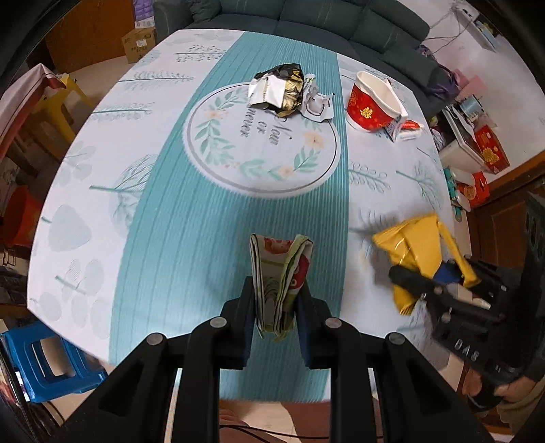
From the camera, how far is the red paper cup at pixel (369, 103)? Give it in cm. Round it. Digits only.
23
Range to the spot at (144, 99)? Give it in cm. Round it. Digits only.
23
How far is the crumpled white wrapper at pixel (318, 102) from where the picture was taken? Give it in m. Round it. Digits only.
0.28
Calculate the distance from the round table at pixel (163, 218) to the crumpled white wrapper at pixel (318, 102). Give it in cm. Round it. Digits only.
28
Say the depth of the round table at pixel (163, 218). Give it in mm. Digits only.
192
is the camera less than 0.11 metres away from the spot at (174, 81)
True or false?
false
